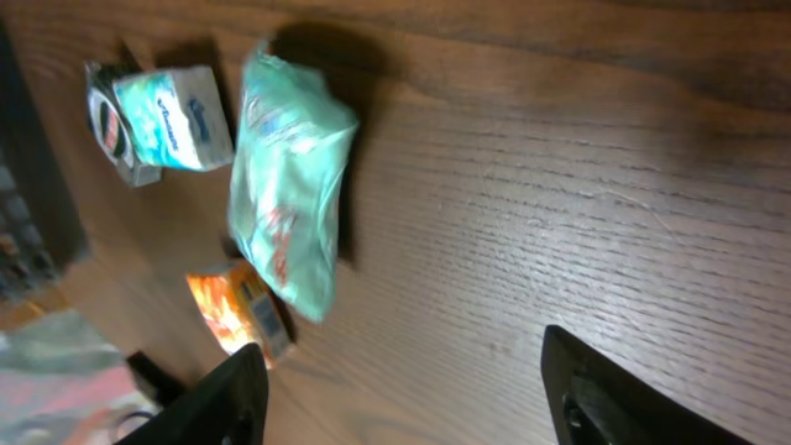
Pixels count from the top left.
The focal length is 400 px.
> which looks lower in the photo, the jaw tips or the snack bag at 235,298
In the photo, the jaw tips appear lower than the snack bag at 235,298.
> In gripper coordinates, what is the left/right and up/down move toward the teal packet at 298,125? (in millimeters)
You'd move 37 mm to the left and 40 mm up.
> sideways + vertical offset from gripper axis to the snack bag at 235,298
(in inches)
To line the gripper up with the snack bag at 235,298 in its own frame, it should move 3.9 in to the left and 3.0 in down.
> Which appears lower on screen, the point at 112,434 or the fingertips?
The point at 112,434 is lower in the frame.
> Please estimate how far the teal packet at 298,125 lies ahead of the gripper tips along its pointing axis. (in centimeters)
8.5 cm.
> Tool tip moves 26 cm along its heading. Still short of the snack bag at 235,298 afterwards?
No.
